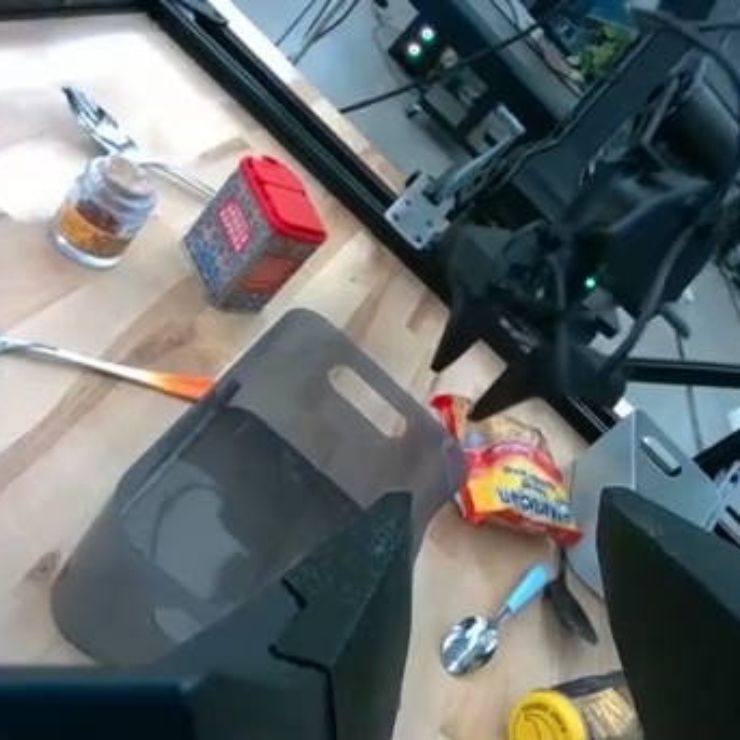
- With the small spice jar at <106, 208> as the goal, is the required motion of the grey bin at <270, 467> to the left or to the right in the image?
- left
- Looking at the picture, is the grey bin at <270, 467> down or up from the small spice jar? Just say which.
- down
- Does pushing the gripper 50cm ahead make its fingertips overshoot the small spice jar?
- yes
